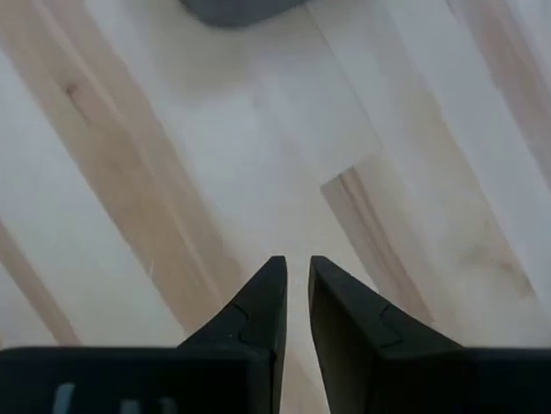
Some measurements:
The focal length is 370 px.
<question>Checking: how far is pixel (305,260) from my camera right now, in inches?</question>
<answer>Around 7 inches.</answer>
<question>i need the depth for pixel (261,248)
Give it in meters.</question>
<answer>Approximately 0.17 meters.</answer>
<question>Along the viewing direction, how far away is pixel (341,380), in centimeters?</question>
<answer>Its depth is about 8 centimeters.</answer>
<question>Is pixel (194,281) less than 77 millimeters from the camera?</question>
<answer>No.</answer>
